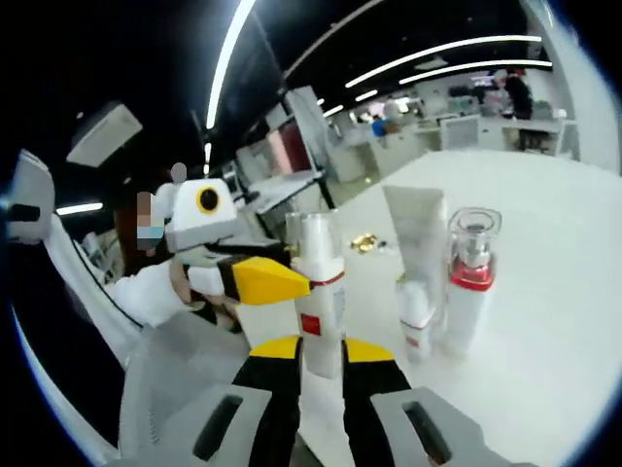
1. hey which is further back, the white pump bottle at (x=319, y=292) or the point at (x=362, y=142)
the point at (x=362, y=142)
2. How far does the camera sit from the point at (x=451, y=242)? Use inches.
about 5.4 in
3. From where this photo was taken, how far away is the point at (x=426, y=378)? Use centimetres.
about 17.2 cm
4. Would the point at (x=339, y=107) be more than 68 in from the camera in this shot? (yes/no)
yes
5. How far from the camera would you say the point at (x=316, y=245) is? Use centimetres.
about 11.7 cm
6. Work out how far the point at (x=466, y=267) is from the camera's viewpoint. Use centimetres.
about 12.4 cm
